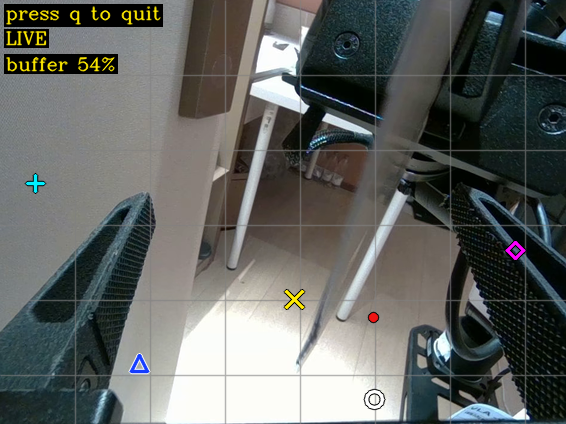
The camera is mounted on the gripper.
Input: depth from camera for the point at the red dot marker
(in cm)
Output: Approximately 154.1 cm
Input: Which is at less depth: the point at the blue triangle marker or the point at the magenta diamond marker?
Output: The point at the magenta diamond marker
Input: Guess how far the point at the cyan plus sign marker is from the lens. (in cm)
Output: Approximately 30.2 cm
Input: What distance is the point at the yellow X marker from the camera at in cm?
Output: Approximately 151.1 cm
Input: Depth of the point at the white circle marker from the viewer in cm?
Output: Approximately 123.6 cm
